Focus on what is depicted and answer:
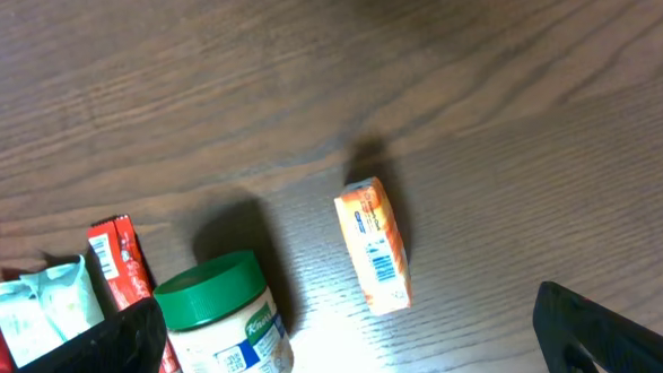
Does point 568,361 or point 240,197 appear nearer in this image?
point 568,361

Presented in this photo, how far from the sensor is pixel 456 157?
25.0 centimetres

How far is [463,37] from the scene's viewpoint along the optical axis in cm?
24.1

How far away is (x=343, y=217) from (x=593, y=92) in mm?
187

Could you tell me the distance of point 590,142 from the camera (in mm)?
241

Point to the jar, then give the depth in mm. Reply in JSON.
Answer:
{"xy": [225, 326], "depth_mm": 210}

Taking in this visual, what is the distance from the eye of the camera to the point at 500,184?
249 millimetres

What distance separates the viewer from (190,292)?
208 millimetres

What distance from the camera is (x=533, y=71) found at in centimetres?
23.9

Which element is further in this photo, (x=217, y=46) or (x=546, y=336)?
(x=217, y=46)

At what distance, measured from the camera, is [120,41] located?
26.2cm

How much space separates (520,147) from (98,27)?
306 mm

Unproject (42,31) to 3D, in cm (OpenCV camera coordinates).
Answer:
(-20.7, -11.1, 26.6)

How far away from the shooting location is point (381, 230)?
0.672 ft

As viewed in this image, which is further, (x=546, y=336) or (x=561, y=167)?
(x=561, y=167)

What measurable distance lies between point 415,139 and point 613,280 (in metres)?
0.17

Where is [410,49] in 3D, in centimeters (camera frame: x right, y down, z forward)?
(5.3, -9.2, 24.5)

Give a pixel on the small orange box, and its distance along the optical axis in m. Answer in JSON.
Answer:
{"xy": [374, 246], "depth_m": 0.207}

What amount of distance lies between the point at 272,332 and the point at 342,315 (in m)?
0.06
